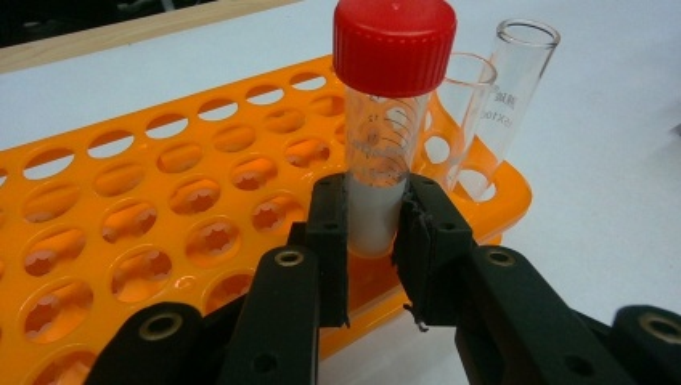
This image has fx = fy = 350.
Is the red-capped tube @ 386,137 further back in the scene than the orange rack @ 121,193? Nope.
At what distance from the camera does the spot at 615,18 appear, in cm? 32.2 cm.
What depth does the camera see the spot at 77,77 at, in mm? 259 mm.
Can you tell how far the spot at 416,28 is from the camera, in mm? 48 mm.
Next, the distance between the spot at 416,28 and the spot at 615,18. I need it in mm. 393 mm.
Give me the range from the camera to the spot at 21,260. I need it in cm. 11.0 cm.
